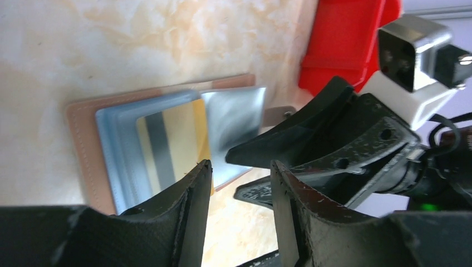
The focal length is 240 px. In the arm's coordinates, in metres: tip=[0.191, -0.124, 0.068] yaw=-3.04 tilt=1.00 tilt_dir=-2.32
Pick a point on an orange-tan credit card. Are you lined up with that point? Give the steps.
Orange-tan credit card: pixel (173, 138)
Going straight down, the gripper lands at: (192, 148)
Offset right in the picture ~ -0.016 m
Offset up in the picture ~ 0.012 m
Picture right, in the arm's axes = (cos(yaw), sin(yaw)) = (cos(-3.04), sin(-3.04)) = (-0.995, -0.101)
Picture up, in the arm's axes = (-sin(yaw), cos(yaw)) = (0.101, -0.995)
Move = offset right * picture right + offset up * picture up = -0.016 * (-0.995, -0.101) + 0.012 * (0.101, -0.995) = (0.017, -0.010) m
Target = tip + move = (0.191, -0.124) + (0.017, -0.010) = (0.208, -0.134) m
Distance to move = sqrt(0.017**2 + (-0.010)**2) = 0.01972 m
Lined up (within 0.02 m)? 0.01972 < 0.02, so yes
